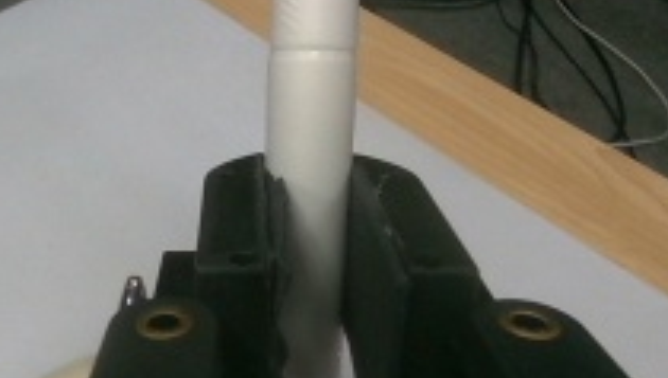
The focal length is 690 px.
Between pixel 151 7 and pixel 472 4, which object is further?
pixel 472 4

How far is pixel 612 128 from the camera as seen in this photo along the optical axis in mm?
1392

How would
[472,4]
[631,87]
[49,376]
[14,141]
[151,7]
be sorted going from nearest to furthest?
[49,376] < [14,141] < [151,7] < [631,87] < [472,4]

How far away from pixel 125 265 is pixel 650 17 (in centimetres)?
161.7

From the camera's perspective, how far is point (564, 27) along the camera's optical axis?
5.215ft

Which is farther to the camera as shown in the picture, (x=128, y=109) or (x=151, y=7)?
(x=151, y=7)

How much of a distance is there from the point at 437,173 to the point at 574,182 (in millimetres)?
88

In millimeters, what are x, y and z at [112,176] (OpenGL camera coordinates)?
(-111, 6, -336)

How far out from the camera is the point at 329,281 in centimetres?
9.6

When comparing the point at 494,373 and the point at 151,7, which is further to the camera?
the point at 151,7

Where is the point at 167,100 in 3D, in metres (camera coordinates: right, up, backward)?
(-0.093, 0.050, -0.377)

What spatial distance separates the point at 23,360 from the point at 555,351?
25.1 centimetres

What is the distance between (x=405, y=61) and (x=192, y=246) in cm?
20.9

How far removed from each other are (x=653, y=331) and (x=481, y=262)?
0.248 feet

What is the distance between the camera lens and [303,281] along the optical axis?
3.76 inches

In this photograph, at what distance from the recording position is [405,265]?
76 mm

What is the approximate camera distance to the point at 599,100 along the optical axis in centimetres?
144.3

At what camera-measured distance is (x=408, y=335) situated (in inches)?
3.01

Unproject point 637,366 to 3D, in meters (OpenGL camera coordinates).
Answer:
(0.124, -0.074, -0.307)

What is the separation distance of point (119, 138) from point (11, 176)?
5.8 cm

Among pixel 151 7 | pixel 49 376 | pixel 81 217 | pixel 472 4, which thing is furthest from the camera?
pixel 472 4

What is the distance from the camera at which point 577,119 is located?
139.9 cm

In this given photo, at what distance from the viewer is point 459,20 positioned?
5.146 ft
